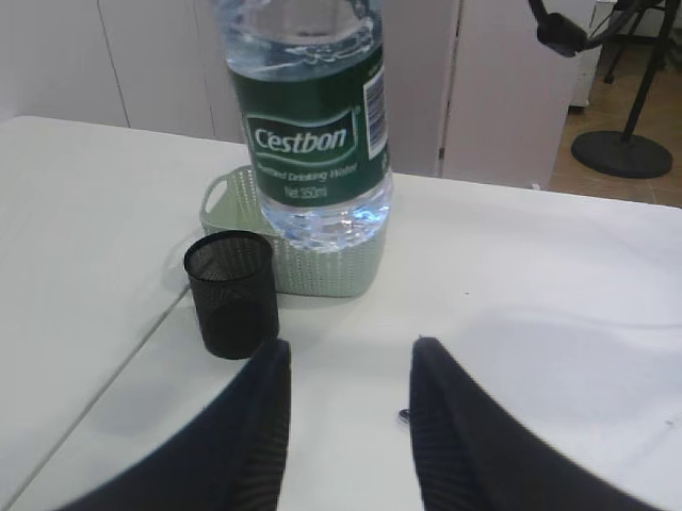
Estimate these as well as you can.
Prompt: How far the fingers are from the basket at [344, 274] in cm?
Response: 44.5

